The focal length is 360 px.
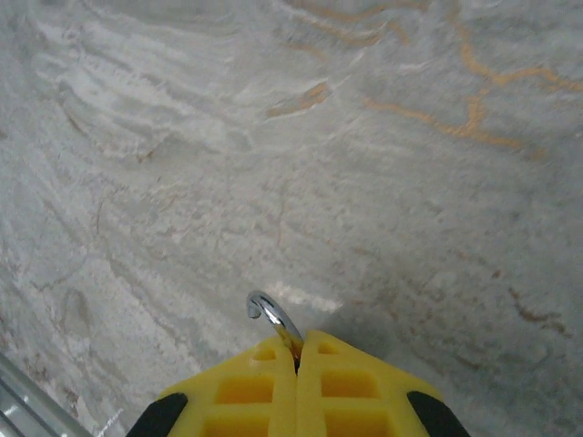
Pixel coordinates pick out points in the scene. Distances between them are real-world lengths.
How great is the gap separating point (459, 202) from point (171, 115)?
11.5 cm

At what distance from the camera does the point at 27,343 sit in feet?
0.803

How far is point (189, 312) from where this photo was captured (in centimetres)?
15.4

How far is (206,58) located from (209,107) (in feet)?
0.061

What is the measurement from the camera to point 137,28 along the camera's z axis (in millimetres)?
153

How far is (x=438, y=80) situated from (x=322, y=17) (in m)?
0.042

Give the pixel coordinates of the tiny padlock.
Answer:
(271, 316)

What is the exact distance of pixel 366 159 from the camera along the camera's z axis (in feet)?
0.347

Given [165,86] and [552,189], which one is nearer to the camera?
[552,189]

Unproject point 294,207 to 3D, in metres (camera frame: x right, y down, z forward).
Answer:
(0.001, -0.004, 0.121)

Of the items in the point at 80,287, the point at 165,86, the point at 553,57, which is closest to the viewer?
the point at 553,57

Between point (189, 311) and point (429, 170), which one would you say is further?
point (189, 311)

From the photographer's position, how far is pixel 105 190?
178mm

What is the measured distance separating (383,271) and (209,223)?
7.1 centimetres

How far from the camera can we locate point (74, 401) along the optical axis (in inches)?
8.57

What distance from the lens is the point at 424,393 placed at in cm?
6.2

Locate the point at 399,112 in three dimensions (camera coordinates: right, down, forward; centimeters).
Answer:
(3.0, -3.0, 9.9)

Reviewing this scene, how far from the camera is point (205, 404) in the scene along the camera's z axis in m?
0.061
